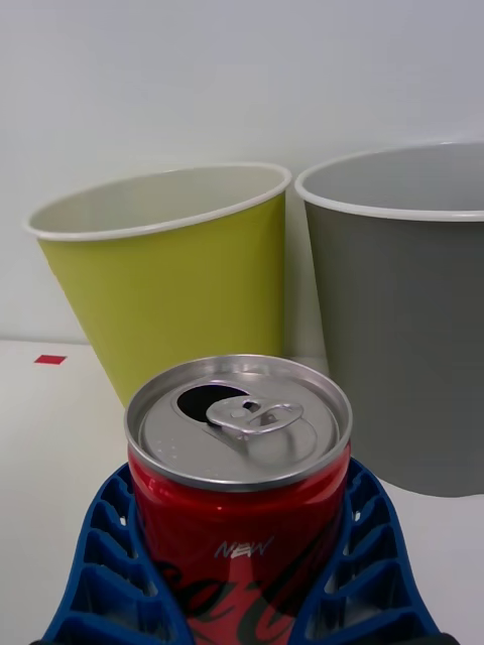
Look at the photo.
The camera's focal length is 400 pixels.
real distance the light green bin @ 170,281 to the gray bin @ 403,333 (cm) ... 14.5
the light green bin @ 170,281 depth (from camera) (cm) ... 25.3
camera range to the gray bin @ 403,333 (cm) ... 23.0
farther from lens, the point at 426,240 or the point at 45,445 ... point at 45,445
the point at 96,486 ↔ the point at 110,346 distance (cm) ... 14.8
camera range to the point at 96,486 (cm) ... 36.1
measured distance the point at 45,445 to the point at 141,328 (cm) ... 22.9
